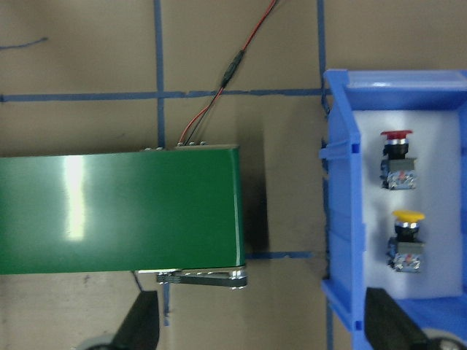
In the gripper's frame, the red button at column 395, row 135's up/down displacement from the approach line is 8 cm up.
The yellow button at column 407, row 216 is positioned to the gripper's right.
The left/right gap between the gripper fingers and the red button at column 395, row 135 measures 19 cm right.
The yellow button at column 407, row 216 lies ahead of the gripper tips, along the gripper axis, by 27 cm.
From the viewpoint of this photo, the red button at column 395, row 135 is 43 cm away.
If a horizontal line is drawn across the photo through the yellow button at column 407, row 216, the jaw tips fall below it.
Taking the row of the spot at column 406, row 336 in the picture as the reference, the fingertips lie above it.
